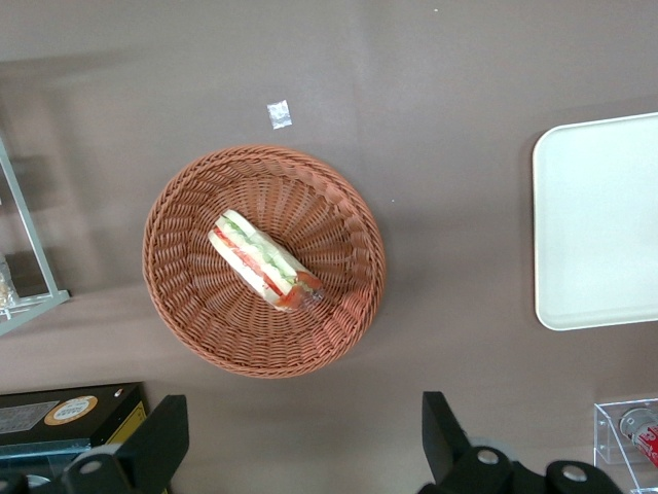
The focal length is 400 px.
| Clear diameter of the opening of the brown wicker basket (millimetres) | 274 |
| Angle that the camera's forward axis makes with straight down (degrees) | 14 |
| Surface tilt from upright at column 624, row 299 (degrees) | 90 |
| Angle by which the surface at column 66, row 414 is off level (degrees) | 89 |
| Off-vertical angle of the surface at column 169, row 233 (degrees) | 30 |
